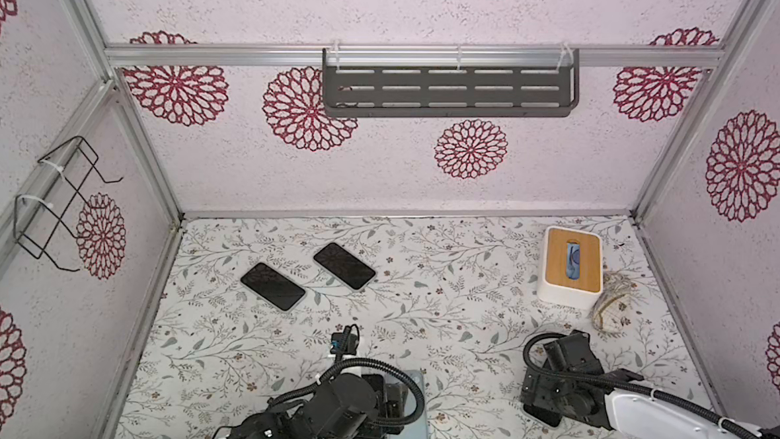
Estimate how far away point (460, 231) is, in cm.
121.1
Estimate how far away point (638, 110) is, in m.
1.07
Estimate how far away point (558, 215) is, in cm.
124.6
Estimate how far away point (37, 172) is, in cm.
77.9
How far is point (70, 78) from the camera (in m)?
0.87
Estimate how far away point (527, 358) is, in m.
0.79
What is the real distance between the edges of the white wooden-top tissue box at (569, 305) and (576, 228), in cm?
19.2
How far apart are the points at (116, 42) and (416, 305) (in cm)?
78.2
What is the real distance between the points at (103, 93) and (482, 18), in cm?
72.2
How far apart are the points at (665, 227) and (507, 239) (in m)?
0.40
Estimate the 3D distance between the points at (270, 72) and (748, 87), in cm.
91.3
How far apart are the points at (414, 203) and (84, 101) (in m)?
0.74
